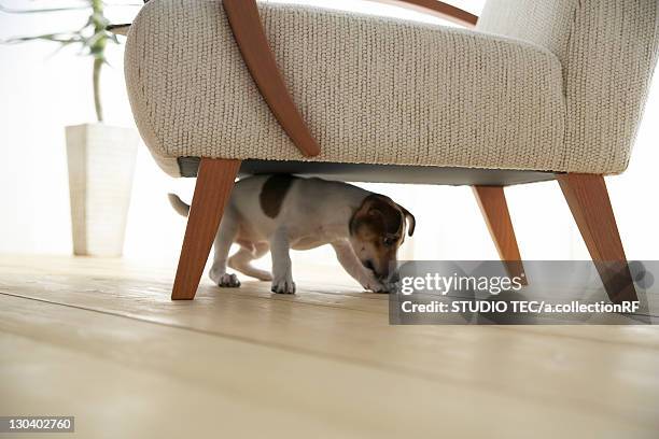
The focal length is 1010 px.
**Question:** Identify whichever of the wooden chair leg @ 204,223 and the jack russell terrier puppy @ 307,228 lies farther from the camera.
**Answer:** jack russell terrier puppy

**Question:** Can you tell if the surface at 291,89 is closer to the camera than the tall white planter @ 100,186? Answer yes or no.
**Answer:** yes

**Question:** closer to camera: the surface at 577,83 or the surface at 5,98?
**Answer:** surface at 577,83

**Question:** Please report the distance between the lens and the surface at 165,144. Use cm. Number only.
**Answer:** 132

